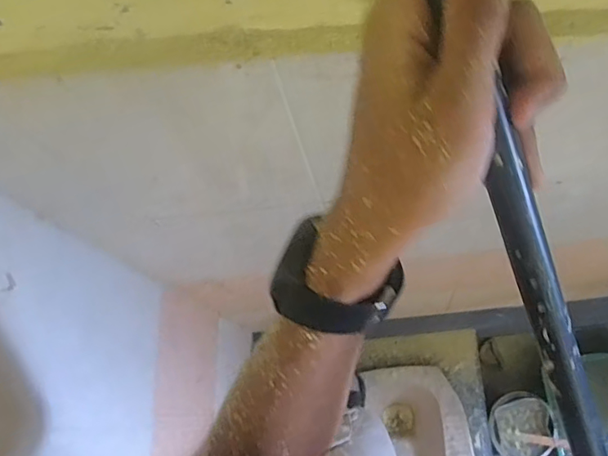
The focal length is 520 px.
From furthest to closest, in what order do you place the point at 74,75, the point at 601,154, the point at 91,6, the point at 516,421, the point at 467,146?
the point at 516,421 → the point at 601,154 → the point at 74,75 → the point at 91,6 → the point at 467,146

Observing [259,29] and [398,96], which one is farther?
[259,29]

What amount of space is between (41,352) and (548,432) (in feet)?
4.457

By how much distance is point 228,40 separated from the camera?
1.160 feet

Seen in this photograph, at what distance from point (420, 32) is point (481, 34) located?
0.98 inches

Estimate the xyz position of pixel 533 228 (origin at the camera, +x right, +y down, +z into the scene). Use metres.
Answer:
(0.101, 0.000, 0.215)

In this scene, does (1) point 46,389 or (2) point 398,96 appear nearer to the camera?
(2) point 398,96

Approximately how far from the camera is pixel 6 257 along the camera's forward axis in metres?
0.533

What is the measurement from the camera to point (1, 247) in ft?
1.735

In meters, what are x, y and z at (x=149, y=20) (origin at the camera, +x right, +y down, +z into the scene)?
(-0.091, -0.128, 0.347)

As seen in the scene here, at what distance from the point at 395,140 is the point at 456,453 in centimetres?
140.5

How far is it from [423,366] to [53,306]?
1086 millimetres

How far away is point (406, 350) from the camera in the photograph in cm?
153.1

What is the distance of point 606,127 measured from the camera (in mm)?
519

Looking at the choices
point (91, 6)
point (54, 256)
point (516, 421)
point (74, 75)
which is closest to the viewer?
point (91, 6)

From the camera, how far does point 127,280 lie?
28.56 inches

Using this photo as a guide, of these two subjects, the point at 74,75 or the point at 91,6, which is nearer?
the point at 91,6

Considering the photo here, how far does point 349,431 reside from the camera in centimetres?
85.6

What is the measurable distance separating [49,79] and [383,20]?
281mm

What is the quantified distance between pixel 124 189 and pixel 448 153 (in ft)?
1.386

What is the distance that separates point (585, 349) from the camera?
5.142 feet

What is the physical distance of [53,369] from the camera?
0.578 meters

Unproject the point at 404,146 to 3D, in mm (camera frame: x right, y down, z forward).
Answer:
(38, -30, 191)
